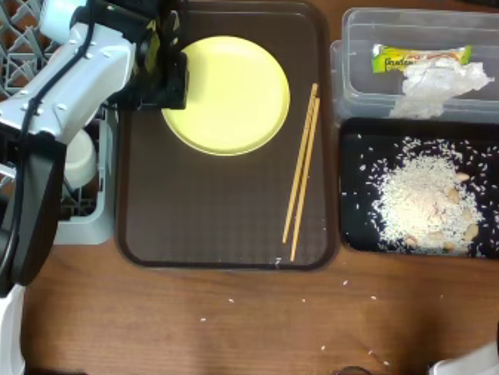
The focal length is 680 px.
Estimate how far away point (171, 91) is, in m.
0.835
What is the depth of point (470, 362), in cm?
60.7
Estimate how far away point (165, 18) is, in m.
0.765
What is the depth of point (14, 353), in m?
0.674
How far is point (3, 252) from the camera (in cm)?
51.5
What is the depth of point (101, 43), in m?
0.632
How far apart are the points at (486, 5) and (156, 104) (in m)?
0.398
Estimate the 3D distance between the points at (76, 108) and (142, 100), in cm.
27.7
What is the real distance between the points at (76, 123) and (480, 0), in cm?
35.8
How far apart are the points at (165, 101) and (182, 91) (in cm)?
2.5
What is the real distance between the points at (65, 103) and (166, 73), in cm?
28.3
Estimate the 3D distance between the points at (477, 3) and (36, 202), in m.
0.399
